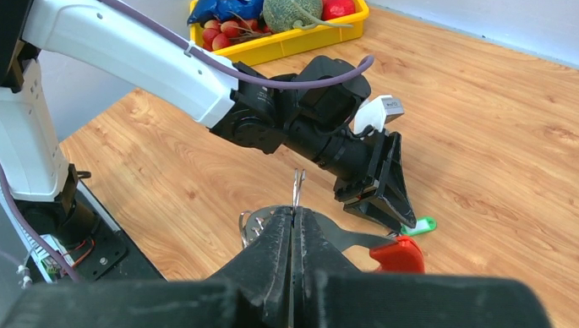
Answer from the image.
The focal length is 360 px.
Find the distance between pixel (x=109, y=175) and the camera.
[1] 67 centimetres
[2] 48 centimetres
1
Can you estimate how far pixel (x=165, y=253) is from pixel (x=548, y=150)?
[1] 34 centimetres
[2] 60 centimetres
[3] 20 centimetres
2
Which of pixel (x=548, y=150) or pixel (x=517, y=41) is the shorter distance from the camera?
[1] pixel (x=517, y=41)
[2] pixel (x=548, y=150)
2
